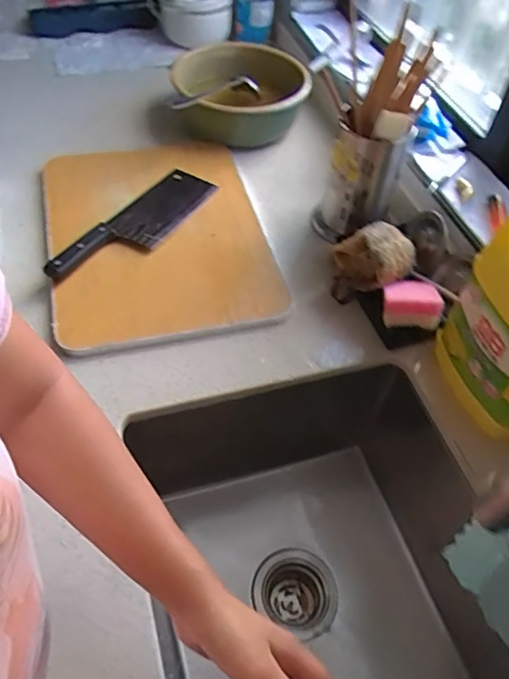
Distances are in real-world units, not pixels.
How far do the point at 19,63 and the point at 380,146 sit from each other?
811mm

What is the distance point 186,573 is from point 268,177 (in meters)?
0.66

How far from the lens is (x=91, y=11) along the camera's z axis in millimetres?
1193

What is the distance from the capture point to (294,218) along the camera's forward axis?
829 mm

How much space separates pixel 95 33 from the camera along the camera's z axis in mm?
1157

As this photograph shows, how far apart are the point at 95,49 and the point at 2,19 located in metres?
0.24

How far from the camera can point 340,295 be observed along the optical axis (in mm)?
717

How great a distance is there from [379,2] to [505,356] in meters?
0.91

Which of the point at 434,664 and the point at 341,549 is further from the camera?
the point at 341,549

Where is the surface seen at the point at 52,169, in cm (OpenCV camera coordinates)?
(-32.2, -27.1, 85.9)

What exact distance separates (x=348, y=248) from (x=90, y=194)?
1.424 ft

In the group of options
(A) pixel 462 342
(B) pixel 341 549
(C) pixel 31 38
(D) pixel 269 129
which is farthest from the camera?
(C) pixel 31 38

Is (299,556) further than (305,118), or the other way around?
(305,118)

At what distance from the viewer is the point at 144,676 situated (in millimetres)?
448

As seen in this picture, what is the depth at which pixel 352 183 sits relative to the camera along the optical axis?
0.73 meters

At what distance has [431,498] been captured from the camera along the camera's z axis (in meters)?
0.73

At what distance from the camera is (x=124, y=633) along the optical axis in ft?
1.53

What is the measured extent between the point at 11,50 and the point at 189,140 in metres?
0.51

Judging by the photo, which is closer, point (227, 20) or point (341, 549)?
point (341, 549)

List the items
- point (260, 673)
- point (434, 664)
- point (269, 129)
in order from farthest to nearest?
point (269, 129)
point (434, 664)
point (260, 673)

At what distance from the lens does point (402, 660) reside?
69.3 centimetres

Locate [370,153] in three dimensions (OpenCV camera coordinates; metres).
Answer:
(0.150, -0.239, 0.691)

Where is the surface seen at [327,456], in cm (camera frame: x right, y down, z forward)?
(11.3, 18.2, 83.4)
